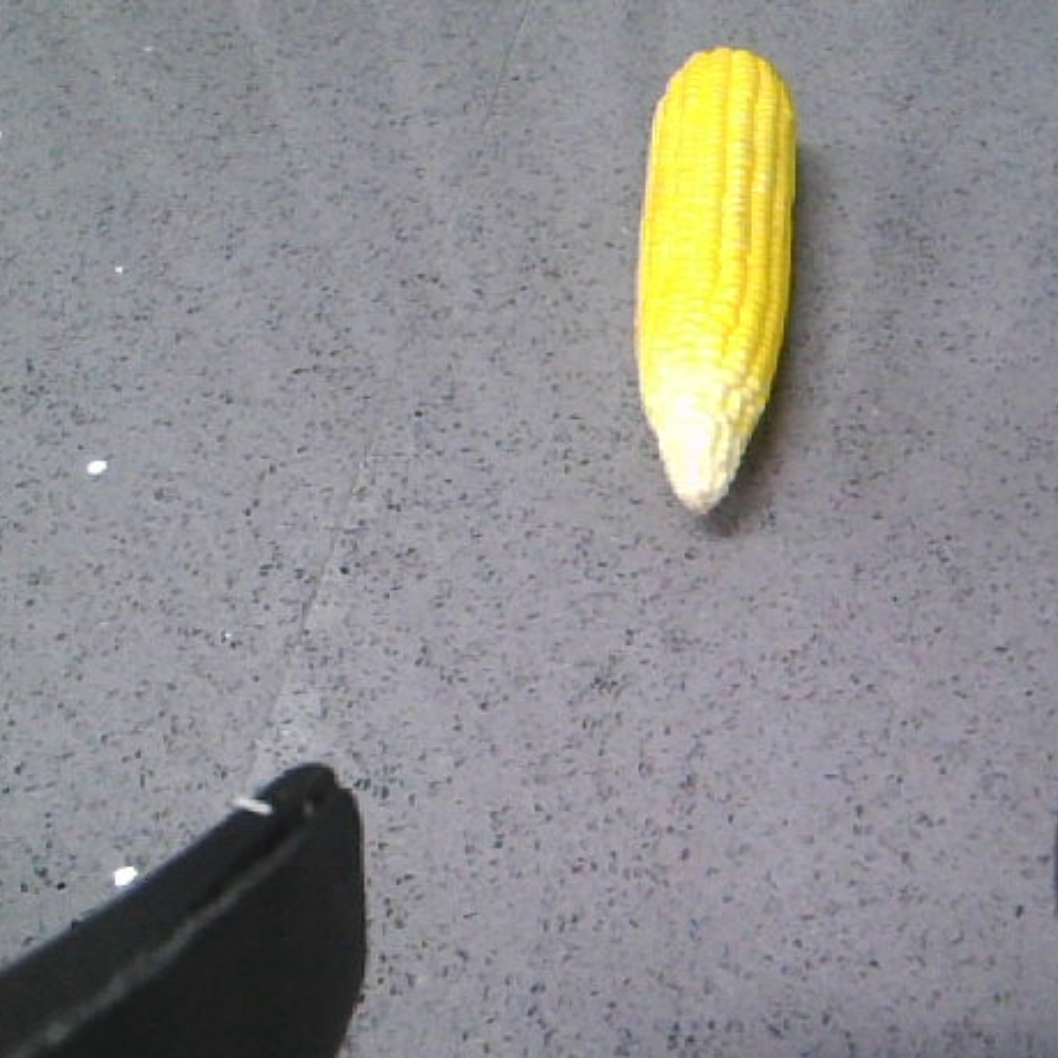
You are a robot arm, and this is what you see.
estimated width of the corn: 4.6 cm
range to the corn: 33.3 cm
